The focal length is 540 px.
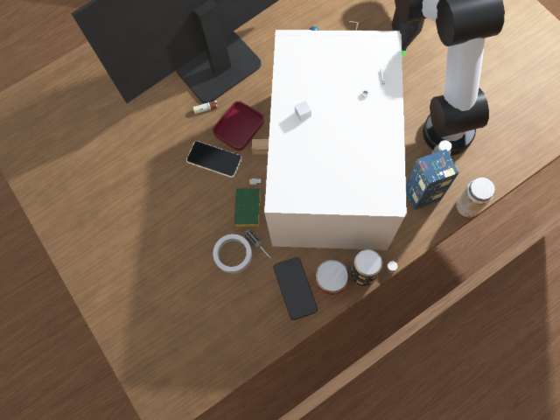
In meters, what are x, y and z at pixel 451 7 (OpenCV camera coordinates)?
(0.370, -0.438, 1.176)

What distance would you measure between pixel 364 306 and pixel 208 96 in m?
1.169

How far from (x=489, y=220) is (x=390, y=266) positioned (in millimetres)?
1205

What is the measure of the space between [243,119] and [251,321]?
576 millimetres

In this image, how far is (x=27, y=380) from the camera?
226.9 centimetres

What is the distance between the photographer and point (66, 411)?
87.39 inches

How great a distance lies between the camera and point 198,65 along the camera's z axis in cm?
162.9

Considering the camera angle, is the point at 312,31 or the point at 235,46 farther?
the point at 235,46

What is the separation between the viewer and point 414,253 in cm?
141.8

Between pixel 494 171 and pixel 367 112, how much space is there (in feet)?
1.527

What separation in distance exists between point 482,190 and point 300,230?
1.495 ft

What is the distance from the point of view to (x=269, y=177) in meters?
1.208

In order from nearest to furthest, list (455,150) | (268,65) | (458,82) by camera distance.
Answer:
(458,82) → (455,150) → (268,65)

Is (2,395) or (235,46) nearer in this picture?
(235,46)

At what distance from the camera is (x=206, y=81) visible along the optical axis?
5.276 feet

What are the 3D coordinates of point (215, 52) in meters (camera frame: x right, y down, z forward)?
(-0.179, -0.439, 1.514)

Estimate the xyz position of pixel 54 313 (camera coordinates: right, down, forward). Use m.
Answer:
(-0.975, 0.449, 2.355)

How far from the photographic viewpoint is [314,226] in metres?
1.258

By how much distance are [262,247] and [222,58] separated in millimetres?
558

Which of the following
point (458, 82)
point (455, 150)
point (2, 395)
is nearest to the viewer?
point (458, 82)

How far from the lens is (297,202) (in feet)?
3.888

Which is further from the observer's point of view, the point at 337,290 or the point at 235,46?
the point at 235,46

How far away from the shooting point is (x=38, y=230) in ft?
4.892
